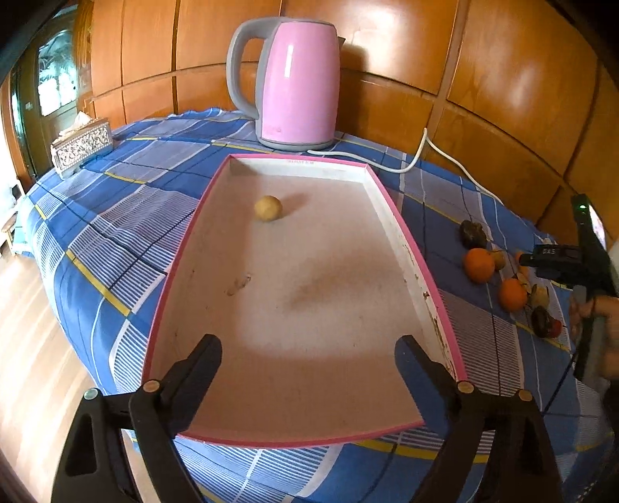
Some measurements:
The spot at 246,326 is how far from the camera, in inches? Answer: 6.1 in
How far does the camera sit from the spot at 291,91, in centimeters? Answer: 29.1 cm
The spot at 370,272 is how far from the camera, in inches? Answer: 7.9 in
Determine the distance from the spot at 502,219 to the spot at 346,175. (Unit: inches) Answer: 13.0 in
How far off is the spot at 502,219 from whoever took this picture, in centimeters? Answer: 33.8 cm
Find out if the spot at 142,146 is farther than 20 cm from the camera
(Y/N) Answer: Y
